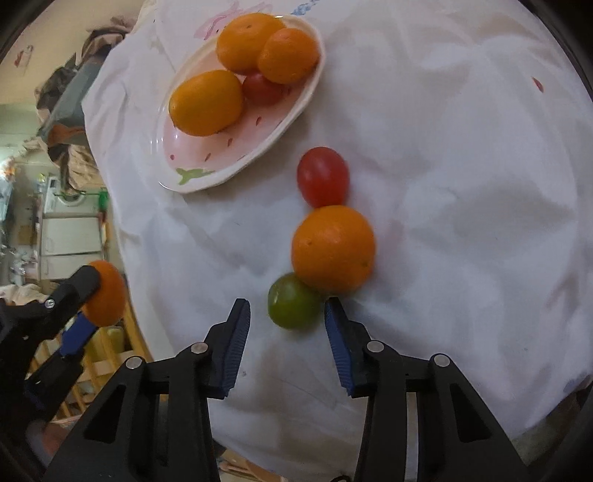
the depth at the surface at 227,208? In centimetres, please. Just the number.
16.3
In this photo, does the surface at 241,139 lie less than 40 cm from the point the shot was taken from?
yes
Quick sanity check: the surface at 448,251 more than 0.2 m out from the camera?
no
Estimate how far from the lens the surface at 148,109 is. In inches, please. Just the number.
9.9
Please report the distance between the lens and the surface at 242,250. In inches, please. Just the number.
6.2
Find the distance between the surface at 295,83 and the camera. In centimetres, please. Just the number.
13.4
